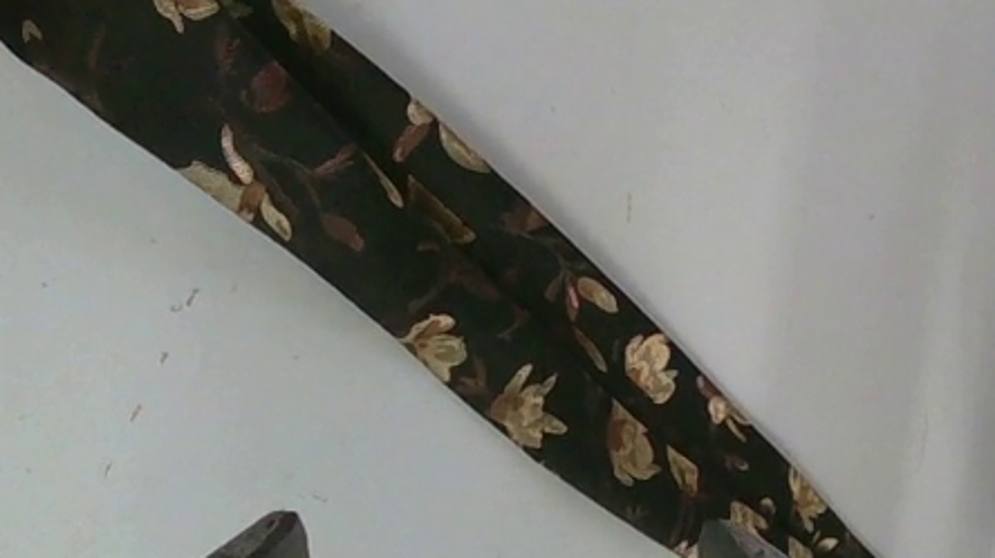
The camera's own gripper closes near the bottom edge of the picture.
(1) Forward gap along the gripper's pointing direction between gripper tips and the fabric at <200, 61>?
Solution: 9.8 centimetres
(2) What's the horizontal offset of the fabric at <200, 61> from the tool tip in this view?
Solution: 6.0 centimetres left
